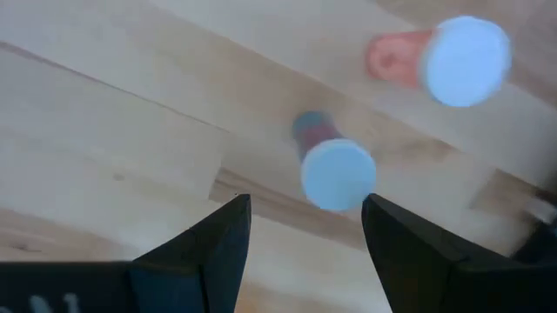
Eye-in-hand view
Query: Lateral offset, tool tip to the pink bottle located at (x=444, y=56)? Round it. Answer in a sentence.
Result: Measured left/right from the fingertips, the pink bottle located at (x=444, y=56) sits 4 centimeters to the right.
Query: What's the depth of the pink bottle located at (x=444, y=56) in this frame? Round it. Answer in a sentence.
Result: Relative to the camera, the pink bottle located at (x=444, y=56) sits at a depth of 9 centimeters.
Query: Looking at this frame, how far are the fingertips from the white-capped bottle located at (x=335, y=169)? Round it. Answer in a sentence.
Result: Measured from the fingertips, the white-capped bottle located at (x=335, y=169) is 2 centimeters away.
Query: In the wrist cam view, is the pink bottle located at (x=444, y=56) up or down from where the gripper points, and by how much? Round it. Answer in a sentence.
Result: In the wrist camera image, the vertical offset of the pink bottle located at (x=444, y=56) from the gripper's pointing line is 5 centimeters up.
